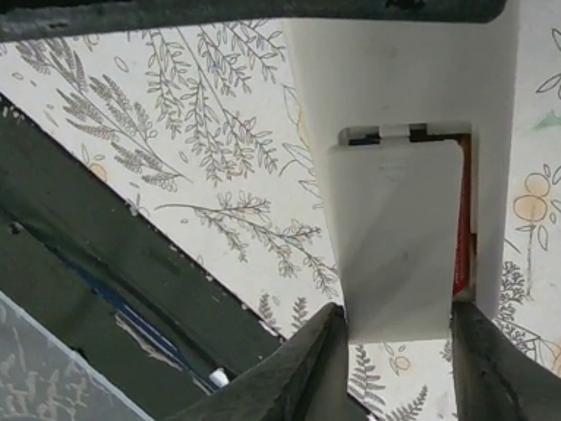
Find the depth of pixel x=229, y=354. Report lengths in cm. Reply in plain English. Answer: From the viewpoint of this photo, pixel x=229, y=354 is 34.3 centimetres away.
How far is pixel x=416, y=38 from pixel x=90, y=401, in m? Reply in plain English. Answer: Between pixel x=416, y=38 and pixel x=90, y=401, the distance is 0.382 metres.
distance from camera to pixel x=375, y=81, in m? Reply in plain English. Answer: In camera coordinates, pixel x=375, y=81 has a depth of 0.097 metres.
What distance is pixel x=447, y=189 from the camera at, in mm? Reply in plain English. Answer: Looking through the camera, pixel x=447, y=189 is about 108 millimetres away.
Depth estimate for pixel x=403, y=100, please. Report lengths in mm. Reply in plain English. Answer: In this image, the depth of pixel x=403, y=100 is roughly 98 millimetres.
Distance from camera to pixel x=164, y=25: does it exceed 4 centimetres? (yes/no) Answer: Yes.
